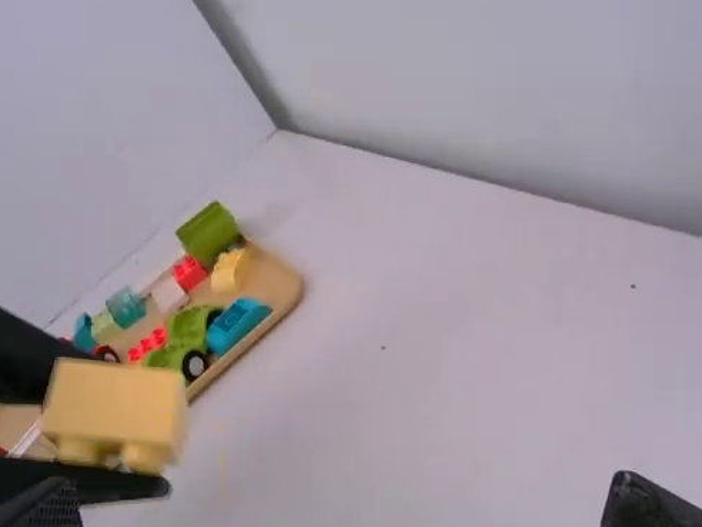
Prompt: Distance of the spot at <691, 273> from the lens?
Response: Roughly 34.9 cm.

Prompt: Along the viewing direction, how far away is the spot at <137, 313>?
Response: Roughly 62.8 cm.

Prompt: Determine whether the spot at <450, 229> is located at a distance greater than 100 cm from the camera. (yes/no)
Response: No.

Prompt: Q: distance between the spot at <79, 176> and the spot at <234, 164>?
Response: Roughly 22.3 cm.

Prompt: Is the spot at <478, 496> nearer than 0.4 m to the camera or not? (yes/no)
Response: Yes.

